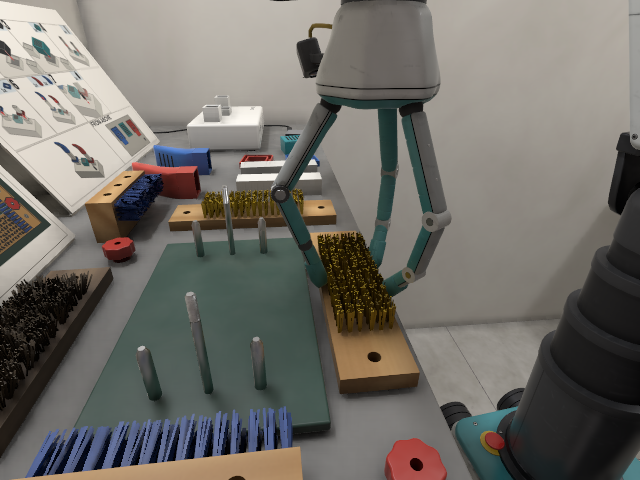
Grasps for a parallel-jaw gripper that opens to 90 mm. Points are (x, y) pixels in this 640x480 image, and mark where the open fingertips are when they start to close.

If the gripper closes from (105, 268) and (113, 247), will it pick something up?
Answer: Yes

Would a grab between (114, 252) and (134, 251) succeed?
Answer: No

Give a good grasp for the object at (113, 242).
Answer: [[93, 262], [146, 249]]

